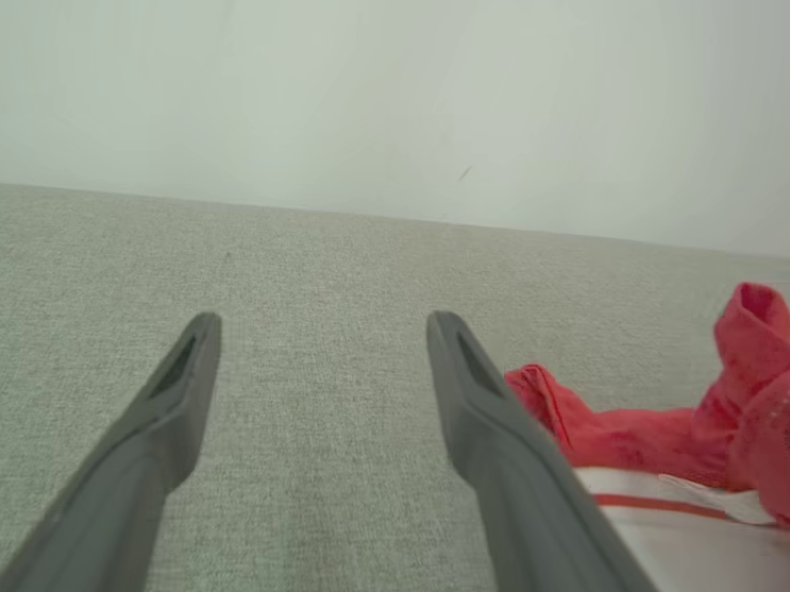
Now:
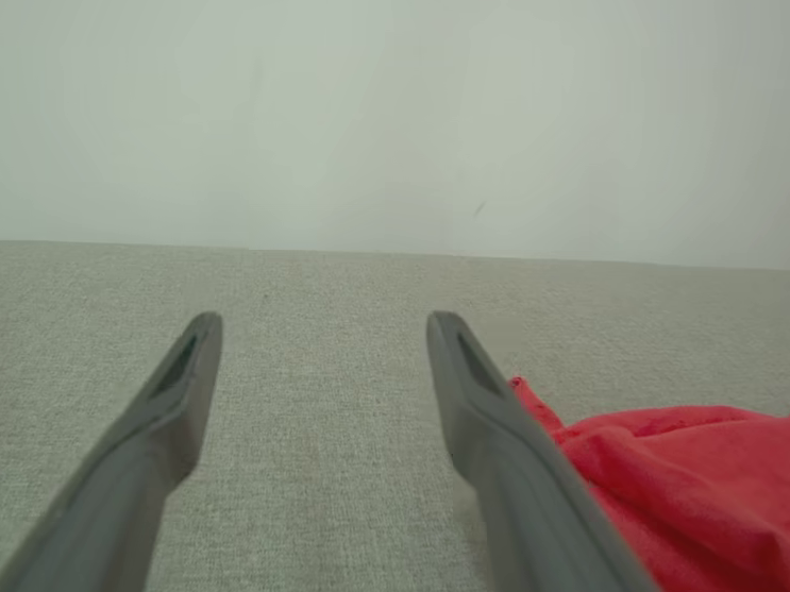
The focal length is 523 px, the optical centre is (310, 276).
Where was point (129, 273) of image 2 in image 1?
[68, 221]
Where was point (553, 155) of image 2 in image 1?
[543, 121]
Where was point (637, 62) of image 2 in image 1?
[639, 25]
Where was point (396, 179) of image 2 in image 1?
[376, 136]
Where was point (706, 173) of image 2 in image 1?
[695, 151]
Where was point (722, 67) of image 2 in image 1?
[723, 39]
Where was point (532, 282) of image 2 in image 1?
[523, 253]
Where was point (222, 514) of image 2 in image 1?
[164, 524]
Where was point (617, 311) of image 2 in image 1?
[614, 289]
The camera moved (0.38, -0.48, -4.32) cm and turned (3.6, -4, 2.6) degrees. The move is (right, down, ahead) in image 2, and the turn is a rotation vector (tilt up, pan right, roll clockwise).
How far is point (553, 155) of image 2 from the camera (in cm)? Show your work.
Same point in image 1: (543, 121)
Lens distortion: small
Corrected for the turn = (543, 121) rotated by (-3.6, 4, -2.6) degrees = (577, 140)
Parallax in x = 577 - 553 = 24 px
Pixels from centre = 577 - 310 = 267 px
Depth = (focal length × move right - pixels from centre × move ahead) / parallax = (523 × 0.38 - 267 × (-4.32)) / 24 = (198.74 - (-1153.44)) / 24 = 1352.18 / 24 = 56.3 cm
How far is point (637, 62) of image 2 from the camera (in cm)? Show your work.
Same point in image 1: (639, 25)
Lens distortion: too large to triangulate
Depth ≈ 52.2 cm
